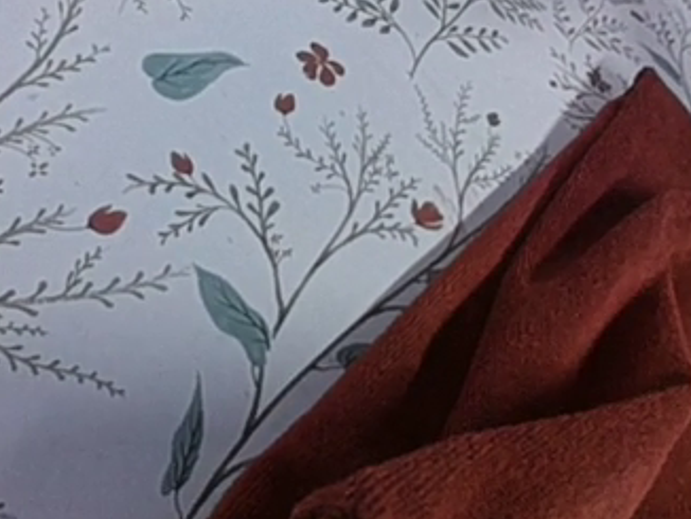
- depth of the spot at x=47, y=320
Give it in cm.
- It's roughly 15.6 cm from the lens.
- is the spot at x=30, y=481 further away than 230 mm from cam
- No.
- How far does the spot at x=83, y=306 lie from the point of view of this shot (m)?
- Depth: 0.161 m.
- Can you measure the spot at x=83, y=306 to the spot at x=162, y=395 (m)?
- approx 0.028 m
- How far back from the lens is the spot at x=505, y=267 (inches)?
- Looks like 8.2 in.
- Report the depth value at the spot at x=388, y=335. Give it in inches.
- Its depth is about 7.2 in.
